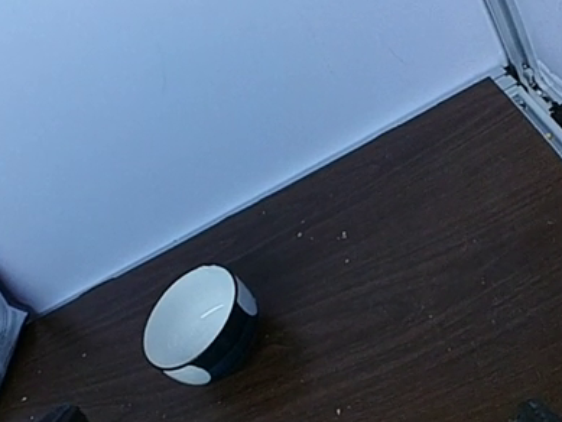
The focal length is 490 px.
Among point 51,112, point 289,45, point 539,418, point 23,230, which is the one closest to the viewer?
point 539,418

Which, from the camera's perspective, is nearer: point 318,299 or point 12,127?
point 318,299

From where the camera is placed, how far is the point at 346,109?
1.894 ft

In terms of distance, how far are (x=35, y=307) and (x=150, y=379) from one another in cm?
42.6

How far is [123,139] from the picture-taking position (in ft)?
1.96

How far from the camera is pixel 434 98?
57.1cm

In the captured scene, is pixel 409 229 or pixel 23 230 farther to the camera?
pixel 23 230

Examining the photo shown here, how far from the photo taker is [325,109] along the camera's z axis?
577 mm

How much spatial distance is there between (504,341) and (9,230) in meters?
0.70

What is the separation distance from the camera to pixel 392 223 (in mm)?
457

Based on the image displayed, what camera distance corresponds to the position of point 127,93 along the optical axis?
55.9cm

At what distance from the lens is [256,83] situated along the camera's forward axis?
555 millimetres

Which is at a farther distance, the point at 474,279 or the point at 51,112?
the point at 51,112

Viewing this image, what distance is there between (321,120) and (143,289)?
1.047ft

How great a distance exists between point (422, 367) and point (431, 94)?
1.154 feet

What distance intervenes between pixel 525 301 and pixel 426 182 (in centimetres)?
17.5

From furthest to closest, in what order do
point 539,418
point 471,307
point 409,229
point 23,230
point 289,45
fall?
point 23,230 → point 289,45 → point 409,229 → point 471,307 → point 539,418

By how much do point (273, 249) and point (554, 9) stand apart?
37.9 centimetres

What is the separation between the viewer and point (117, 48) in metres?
0.52

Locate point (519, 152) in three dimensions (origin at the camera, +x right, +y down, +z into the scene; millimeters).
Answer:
(222, -52, 418)

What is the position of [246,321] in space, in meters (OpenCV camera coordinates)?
(-0.030, 0.096, 0.419)

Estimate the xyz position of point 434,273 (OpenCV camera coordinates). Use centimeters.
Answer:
(12.6, 5.3, 39.0)

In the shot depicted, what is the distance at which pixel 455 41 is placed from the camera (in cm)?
52.4
